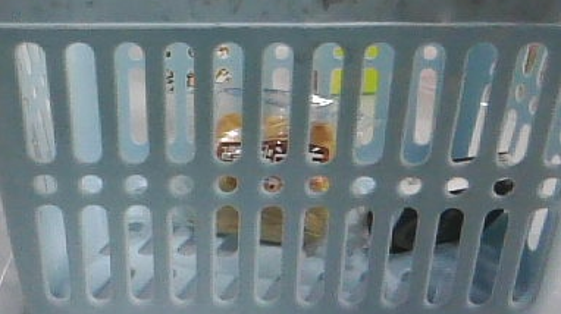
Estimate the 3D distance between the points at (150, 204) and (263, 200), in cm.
4.8
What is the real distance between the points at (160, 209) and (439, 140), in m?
0.118
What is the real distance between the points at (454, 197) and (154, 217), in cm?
12.7
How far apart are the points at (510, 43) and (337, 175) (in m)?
0.083
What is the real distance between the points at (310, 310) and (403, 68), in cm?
12.2
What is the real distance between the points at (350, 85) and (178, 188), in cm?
8.3
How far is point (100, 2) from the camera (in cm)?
24.8
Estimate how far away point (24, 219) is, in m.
0.316
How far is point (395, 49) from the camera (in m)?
0.272
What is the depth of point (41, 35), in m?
0.273
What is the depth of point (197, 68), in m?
0.279
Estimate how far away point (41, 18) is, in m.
0.249
